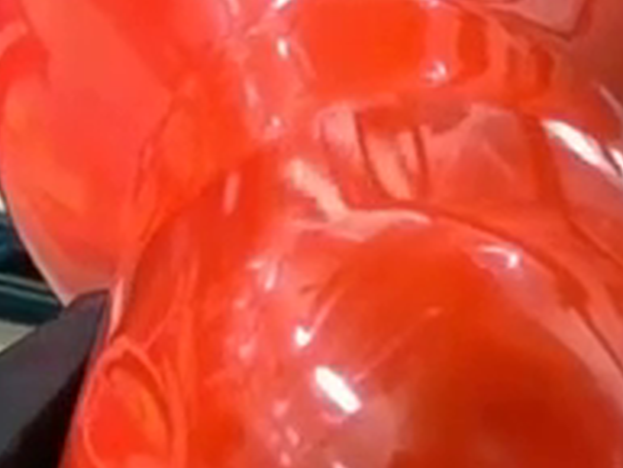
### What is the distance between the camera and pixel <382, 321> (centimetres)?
6.3 cm

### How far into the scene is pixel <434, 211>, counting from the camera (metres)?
0.070 m

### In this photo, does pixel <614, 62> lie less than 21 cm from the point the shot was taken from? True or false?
true

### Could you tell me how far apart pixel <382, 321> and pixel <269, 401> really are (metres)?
0.008 m

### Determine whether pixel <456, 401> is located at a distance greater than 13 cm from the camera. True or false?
false

